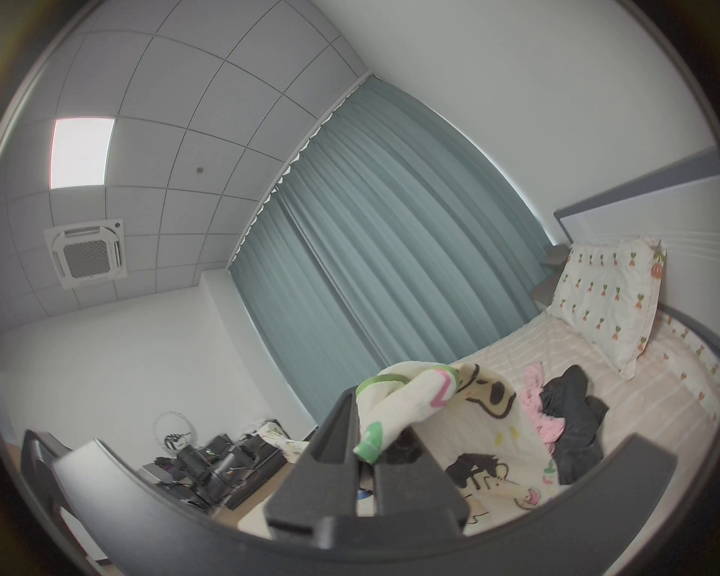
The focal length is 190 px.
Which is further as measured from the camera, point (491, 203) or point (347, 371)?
point (347, 371)

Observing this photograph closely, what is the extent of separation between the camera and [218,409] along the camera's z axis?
6.259ft

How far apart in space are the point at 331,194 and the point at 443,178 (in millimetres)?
1034

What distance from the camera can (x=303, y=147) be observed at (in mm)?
1847

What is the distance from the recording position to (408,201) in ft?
4.750

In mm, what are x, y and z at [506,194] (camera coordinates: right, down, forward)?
(1063, -678, 1110)

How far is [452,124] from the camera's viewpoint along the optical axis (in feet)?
3.756

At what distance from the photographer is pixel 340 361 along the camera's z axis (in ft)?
6.590

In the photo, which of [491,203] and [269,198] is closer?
[491,203]

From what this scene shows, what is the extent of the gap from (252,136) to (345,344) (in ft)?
7.417

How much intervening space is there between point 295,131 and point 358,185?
0.977m

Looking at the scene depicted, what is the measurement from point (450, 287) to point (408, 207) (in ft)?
2.316

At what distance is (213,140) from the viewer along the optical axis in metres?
1.183

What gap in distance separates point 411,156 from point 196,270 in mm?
3178

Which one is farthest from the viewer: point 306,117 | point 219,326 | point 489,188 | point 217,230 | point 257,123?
point 219,326

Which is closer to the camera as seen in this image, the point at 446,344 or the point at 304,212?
the point at 446,344

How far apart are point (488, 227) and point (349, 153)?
138.3 centimetres

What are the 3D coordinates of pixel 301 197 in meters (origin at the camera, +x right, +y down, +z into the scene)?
(-0.634, -0.977, 1.945)

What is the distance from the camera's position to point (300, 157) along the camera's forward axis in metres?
1.884

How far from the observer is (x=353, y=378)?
6.458 ft

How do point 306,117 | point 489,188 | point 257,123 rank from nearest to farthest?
point 489,188 < point 257,123 < point 306,117

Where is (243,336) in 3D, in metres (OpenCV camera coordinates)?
(-1.673, 0.702, 2.506)

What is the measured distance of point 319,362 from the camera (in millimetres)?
2170
